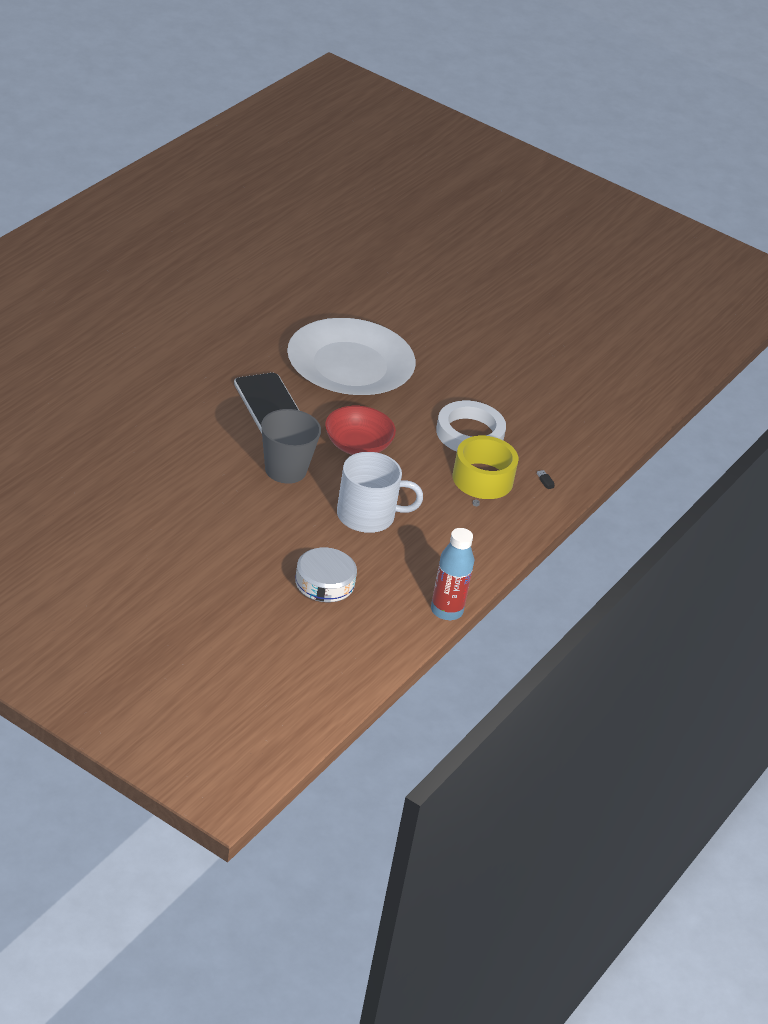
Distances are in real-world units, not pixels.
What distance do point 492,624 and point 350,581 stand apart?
1424 millimetres

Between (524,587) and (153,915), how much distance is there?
1.180 meters

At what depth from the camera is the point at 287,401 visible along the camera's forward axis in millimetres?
3298

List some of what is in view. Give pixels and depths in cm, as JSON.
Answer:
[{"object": "mug", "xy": [372, 492], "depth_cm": 304.7}]

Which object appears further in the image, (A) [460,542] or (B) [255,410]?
(B) [255,410]

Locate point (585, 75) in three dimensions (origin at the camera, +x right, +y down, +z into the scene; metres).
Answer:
(0.594, -1.286, 6.218)

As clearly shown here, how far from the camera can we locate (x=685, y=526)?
2.771m

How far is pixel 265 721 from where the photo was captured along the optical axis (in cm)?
278.1

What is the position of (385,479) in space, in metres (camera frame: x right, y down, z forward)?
(0.002, -0.048, 3.129)

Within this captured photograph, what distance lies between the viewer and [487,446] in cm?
323.4

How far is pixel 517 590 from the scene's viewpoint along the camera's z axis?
14.584ft

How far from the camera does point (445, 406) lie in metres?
3.315

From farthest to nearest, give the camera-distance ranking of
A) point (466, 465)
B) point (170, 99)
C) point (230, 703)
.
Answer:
point (170, 99) → point (466, 465) → point (230, 703)

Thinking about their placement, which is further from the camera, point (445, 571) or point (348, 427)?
point (348, 427)

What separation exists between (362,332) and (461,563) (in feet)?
2.207

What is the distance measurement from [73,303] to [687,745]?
4.022 feet

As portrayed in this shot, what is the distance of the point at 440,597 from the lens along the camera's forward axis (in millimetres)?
2956

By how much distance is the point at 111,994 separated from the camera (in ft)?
11.608
